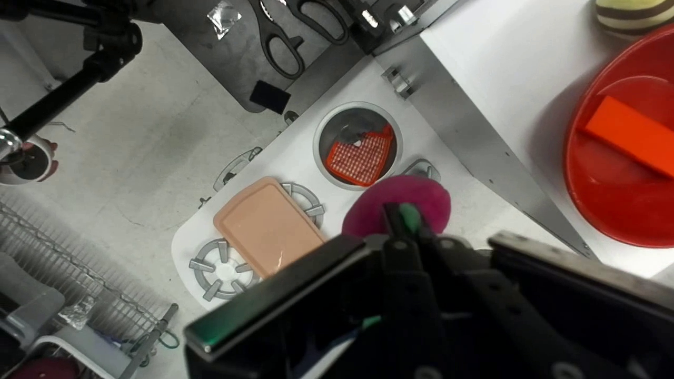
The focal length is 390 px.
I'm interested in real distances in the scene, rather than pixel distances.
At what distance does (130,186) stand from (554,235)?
1171 millimetres

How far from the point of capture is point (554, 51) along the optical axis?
29.7cm

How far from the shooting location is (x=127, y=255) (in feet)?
4.186

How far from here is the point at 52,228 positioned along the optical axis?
1.242 meters

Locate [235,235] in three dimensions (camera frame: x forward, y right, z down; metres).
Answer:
(0.732, -0.191, 0.087)

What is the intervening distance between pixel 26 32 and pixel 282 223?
2.970ft

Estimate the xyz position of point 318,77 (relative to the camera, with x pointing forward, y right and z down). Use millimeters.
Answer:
(827, -38, -240)

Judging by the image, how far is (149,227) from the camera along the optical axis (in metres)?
1.244

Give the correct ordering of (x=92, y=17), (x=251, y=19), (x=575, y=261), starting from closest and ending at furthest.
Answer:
(x=575, y=261) → (x=92, y=17) → (x=251, y=19)

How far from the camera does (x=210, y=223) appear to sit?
0.745m

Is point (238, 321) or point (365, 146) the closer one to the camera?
point (238, 321)

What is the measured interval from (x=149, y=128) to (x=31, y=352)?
26.87 inches

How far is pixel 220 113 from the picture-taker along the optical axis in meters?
1.125

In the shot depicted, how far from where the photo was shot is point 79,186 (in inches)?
47.34

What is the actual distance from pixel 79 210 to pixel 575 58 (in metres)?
1.375

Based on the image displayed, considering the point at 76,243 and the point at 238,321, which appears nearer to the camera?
the point at 238,321

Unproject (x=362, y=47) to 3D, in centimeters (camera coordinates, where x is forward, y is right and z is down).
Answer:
(48.0, 3.2, -17.7)

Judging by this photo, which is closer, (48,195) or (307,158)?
(307,158)

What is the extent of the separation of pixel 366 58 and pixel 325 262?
613 millimetres

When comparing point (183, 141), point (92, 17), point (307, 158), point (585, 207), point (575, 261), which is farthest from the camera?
point (183, 141)

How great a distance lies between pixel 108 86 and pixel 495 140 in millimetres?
1135

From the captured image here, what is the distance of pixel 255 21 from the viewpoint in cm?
41.4

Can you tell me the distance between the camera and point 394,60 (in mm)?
490
